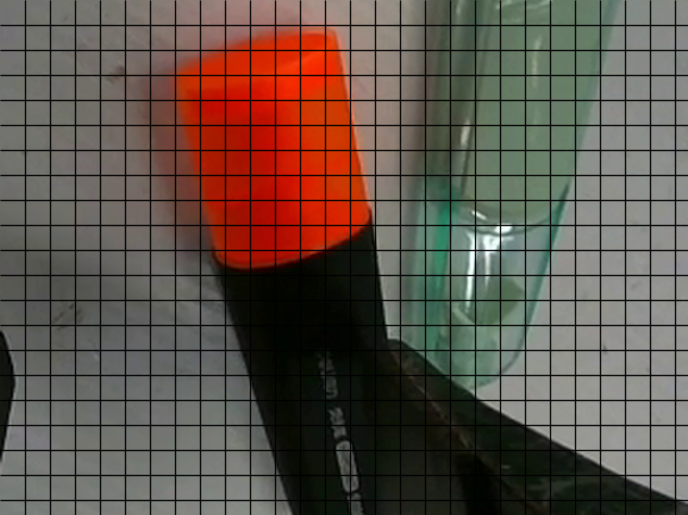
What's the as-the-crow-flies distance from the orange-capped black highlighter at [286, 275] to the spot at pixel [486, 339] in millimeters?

48 mm

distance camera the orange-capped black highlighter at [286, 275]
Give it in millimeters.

143 mm

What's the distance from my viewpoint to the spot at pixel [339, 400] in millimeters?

162 mm

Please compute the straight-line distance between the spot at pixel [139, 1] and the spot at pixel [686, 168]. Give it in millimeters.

112 mm

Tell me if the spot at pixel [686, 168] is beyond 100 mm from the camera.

yes

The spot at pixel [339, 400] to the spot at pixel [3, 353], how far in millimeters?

61 mm

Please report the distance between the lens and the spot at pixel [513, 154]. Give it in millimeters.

151 mm

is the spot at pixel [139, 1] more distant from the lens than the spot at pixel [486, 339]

no

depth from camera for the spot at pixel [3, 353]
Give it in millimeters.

139 mm

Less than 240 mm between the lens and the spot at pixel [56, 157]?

yes

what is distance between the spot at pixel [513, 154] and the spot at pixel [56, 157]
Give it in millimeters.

76 mm

